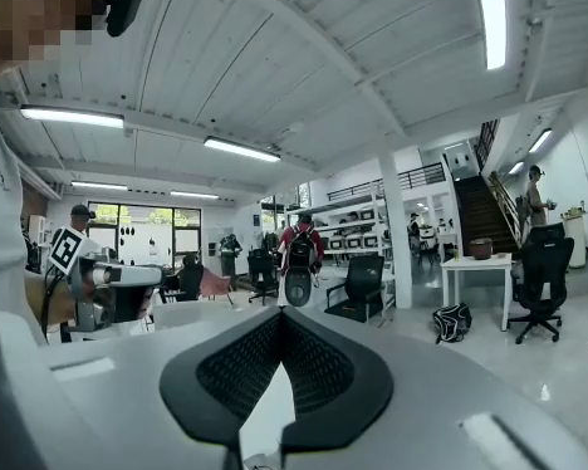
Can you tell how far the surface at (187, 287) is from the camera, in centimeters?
roughly 211.5 cm
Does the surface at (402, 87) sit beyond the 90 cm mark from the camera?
yep
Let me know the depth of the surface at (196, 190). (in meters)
roughly 4.543 m
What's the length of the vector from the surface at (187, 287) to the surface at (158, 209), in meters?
roughly 3.992 m
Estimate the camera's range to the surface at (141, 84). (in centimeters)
roughly 125.9 cm
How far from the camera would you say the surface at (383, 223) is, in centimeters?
roughly 297.7 cm
